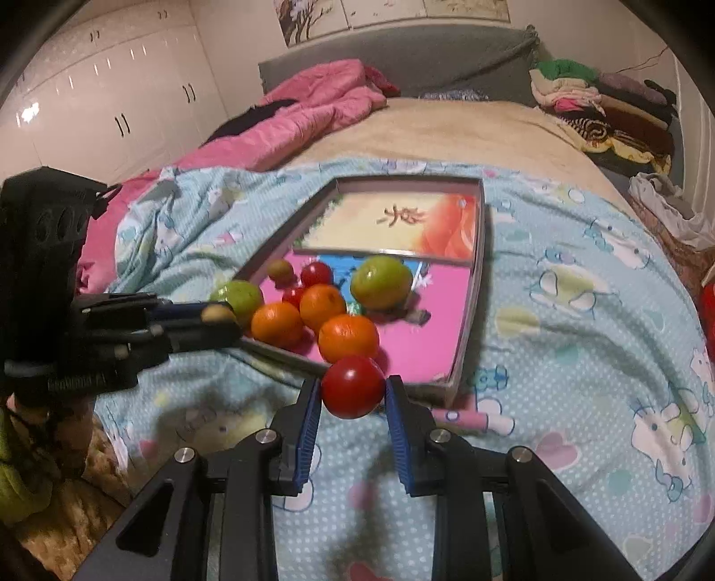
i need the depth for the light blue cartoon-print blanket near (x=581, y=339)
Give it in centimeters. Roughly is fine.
Approximately 15 cm

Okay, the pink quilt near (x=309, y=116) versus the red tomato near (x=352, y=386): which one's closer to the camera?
The red tomato

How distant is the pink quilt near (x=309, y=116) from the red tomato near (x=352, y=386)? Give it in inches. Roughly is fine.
Approximately 37 in

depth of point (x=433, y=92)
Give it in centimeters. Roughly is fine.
Approximately 130 cm

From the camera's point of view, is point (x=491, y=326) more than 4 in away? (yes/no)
Yes

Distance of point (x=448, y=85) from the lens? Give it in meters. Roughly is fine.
Approximately 1.25 m

